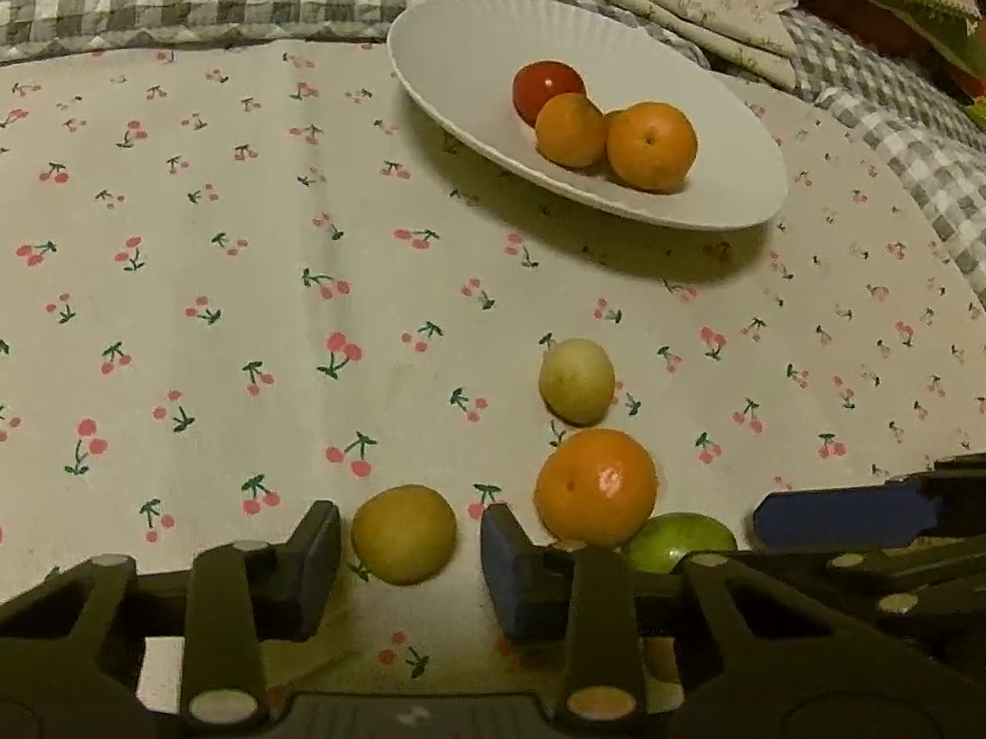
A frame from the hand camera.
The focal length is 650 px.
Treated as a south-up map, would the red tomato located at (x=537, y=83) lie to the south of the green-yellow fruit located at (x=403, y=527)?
Yes.

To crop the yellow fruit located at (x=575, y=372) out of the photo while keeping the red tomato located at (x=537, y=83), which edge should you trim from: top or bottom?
Bottom.

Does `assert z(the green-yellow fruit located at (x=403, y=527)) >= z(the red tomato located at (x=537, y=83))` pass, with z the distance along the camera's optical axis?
No.

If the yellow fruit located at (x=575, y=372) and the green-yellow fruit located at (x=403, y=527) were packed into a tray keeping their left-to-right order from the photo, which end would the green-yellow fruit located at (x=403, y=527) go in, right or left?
Left.

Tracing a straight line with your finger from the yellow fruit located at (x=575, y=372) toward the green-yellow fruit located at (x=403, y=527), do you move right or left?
Left.

